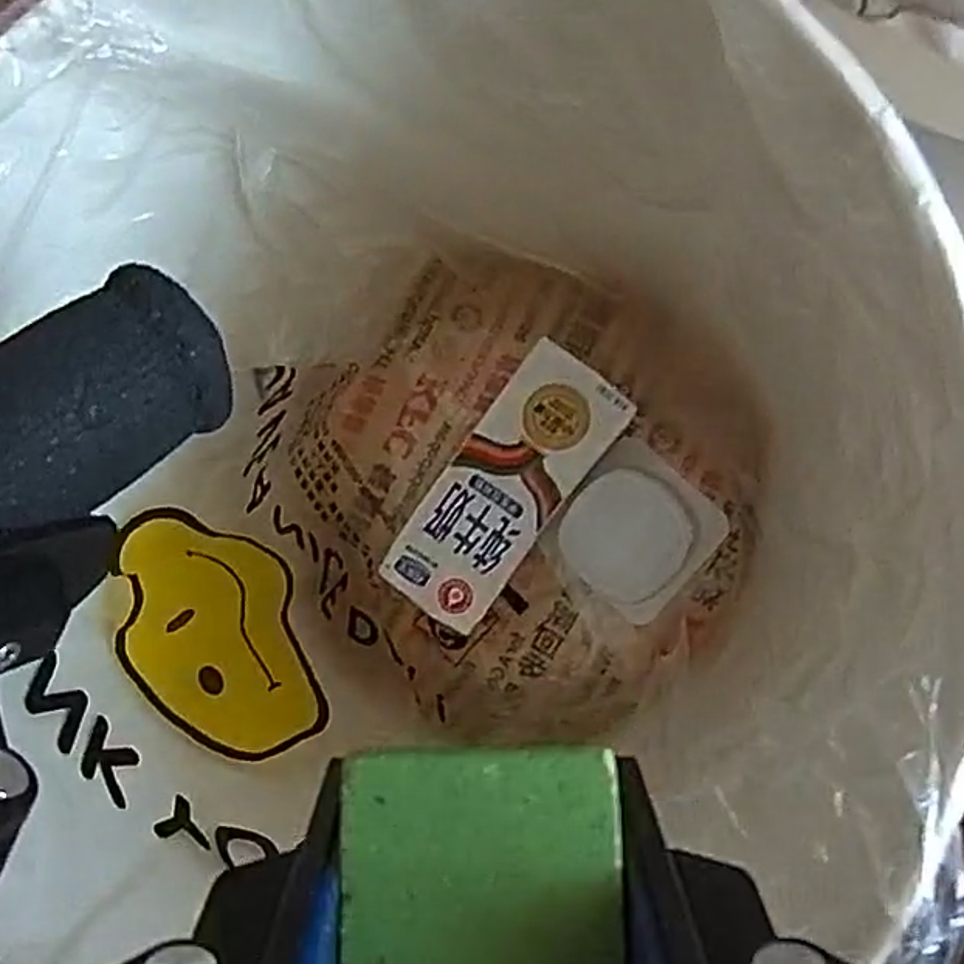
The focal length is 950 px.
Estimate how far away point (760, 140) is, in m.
0.153
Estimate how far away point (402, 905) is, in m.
0.096
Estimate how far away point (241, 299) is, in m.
0.289
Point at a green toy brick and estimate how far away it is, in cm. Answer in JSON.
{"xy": [476, 857], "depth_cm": 9.7}
